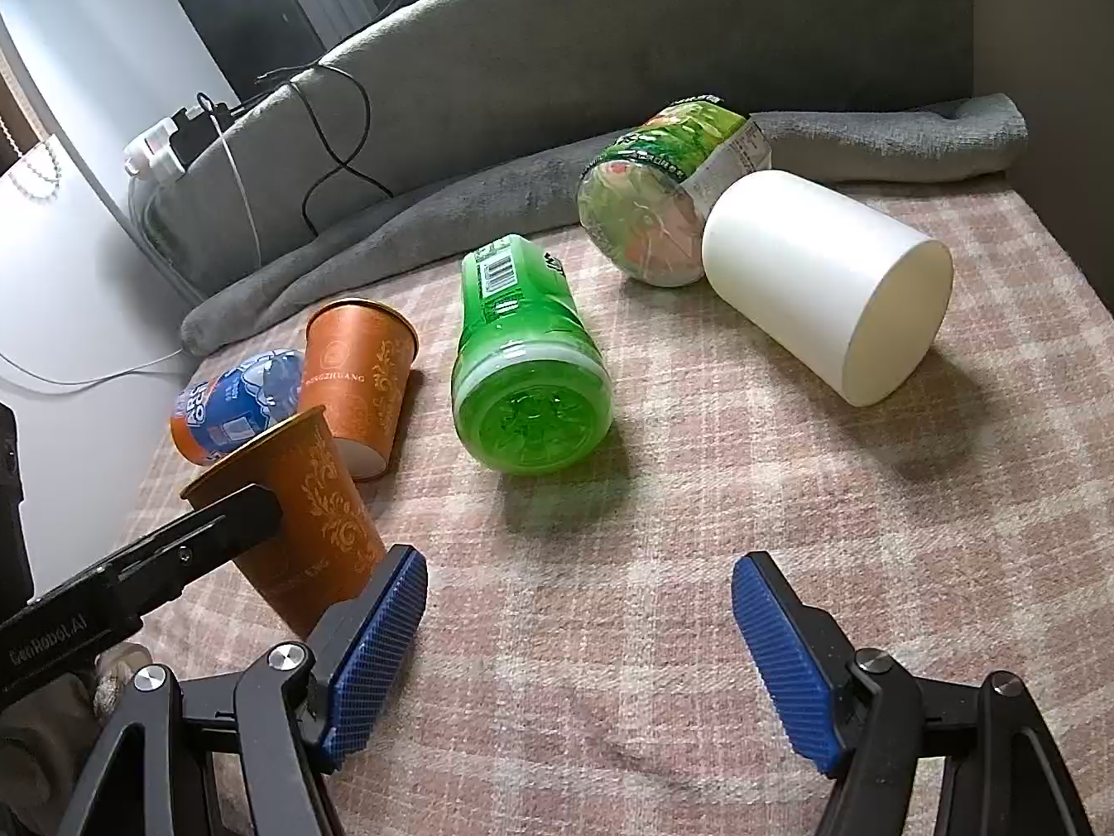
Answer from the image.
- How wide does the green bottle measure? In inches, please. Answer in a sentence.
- The width across the green bottle works out to 2.2 inches.
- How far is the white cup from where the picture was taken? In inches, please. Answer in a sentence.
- From the viewpoint of this photo, the white cup is 6.0 inches away.
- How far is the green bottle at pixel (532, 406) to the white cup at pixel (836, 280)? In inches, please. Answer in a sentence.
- The 3D distance between the green bottle at pixel (532, 406) and the white cup at pixel (836, 280) comes to 4.8 inches.
